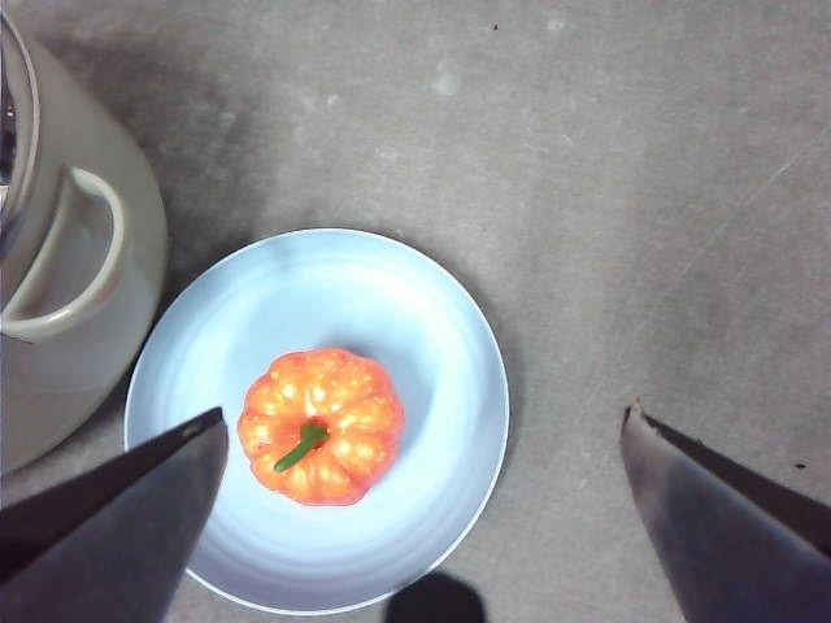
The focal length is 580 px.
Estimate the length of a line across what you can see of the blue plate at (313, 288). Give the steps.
True size ≈ 19.8 cm
Opposite edges: (240, 250), (405, 584)
Size in pixels = √((405 − 240)² + (584 − 250)²) = 373 px
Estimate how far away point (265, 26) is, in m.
0.408
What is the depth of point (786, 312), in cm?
33.6
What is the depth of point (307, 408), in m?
0.274
